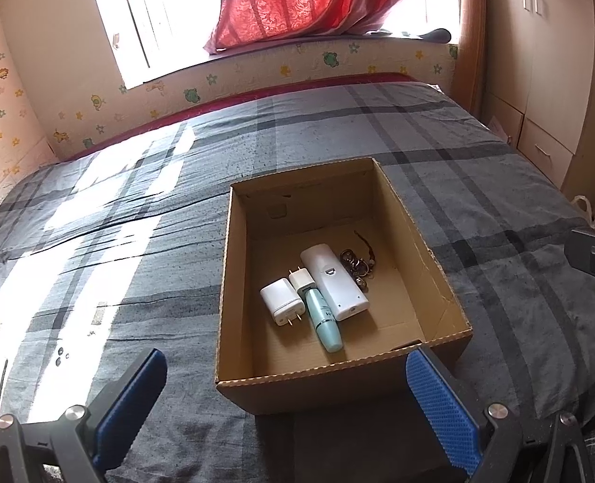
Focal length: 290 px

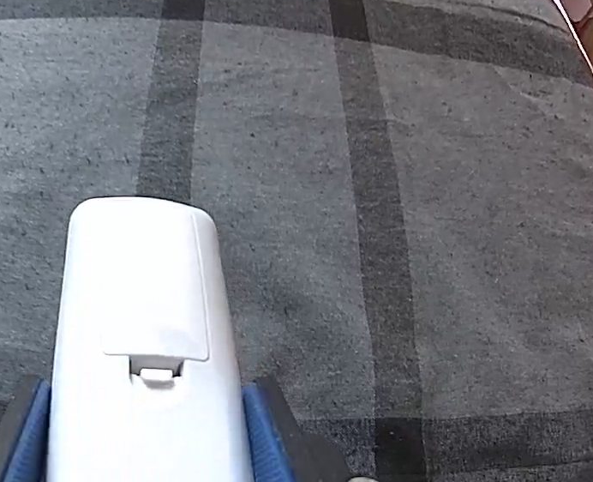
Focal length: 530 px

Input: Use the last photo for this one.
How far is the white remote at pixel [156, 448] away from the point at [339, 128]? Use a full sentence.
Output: Between the white remote at pixel [156, 448] and the point at [339, 128], the distance is 24.2 centimetres.
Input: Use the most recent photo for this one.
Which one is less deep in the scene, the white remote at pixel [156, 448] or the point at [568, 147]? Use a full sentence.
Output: Between the point at [568, 147] and the white remote at pixel [156, 448], the nearer to the camera turns out to be the white remote at pixel [156, 448].
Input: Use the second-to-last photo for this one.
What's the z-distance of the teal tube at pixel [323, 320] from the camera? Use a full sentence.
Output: The teal tube at pixel [323, 320] lies at roughly 32.9 centimetres from the camera.
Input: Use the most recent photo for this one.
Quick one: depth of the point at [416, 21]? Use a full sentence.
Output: Measured from the camera, the point at [416, 21] is 37.2 centimetres away.
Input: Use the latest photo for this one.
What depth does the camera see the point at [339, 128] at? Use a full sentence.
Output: The camera is separated from the point at [339, 128] by 30.6 centimetres.
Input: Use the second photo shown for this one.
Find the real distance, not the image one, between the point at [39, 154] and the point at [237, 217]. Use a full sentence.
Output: In the real scene, the point at [39, 154] and the point at [237, 217] are separated by 11.1 centimetres, point to point.
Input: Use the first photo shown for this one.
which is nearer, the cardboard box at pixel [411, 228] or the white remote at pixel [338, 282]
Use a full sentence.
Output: For the cardboard box at pixel [411, 228] versus the white remote at pixel [338, 282], closer to the camera is the cardboard box.
